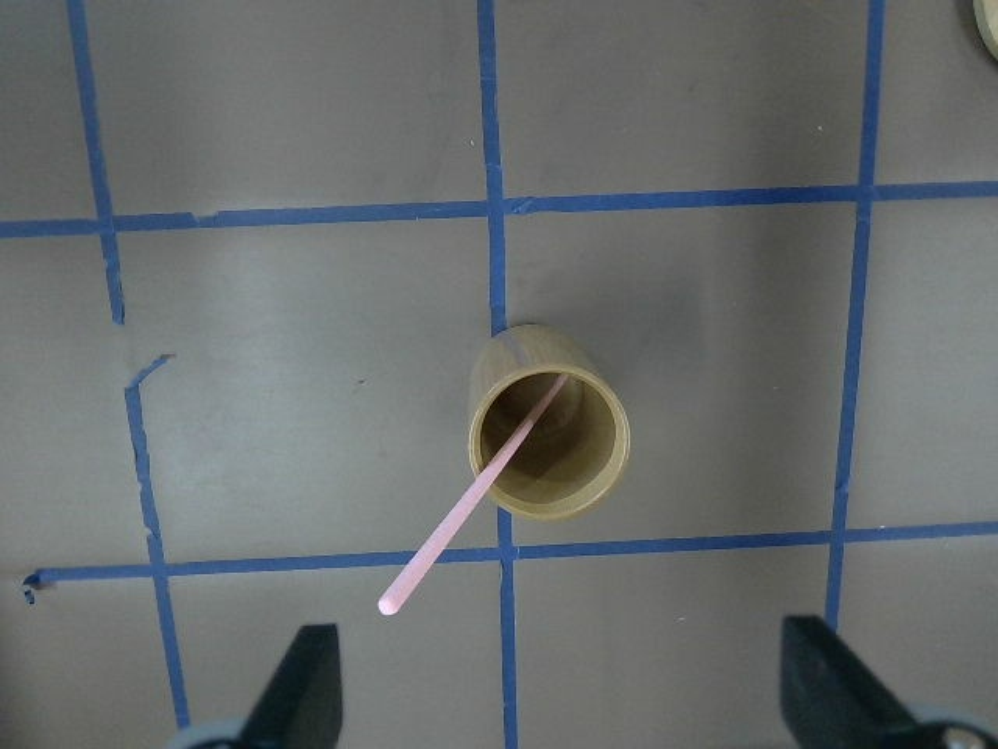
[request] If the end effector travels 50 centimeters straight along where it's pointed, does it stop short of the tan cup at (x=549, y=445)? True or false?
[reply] False.
